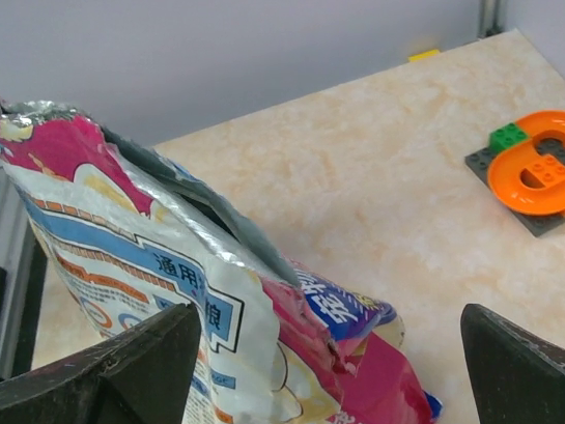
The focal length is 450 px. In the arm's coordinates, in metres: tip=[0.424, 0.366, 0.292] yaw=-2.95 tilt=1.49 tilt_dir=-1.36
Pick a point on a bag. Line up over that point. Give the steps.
Bag: at (312, 412)
Going straight down, the gripper lands at: (363, 414)
Offset right in the picture ≈ -0.018 m
Offset up in the picture ≈ -0.011 m
Picture right, in the arm's axes = (cos(yaw), sin(yaw)) = (cos(-2.95), sin(-2.95)) = (-0.982, -0.190)
Picture up, in the arm's axes = (-sin(yaw), cos(yaw)) = (0.190, -0.982)
Move = offset right * picture right + offset up * picture up = -0.018 * (-0.982, -0.190) + (-0.011) * (0.190, -0.982) = (0.016, 0.014) m
Target = tip + move = (0.424, 0.366) + (0.016, 0.014) = (0.440, 0.380) m
Distance to move = sqrt(0.016^2 + 0.014^2) = 0.021 m
Already lined up (within 0.02 m)? 0.021 >= 0.02, so no
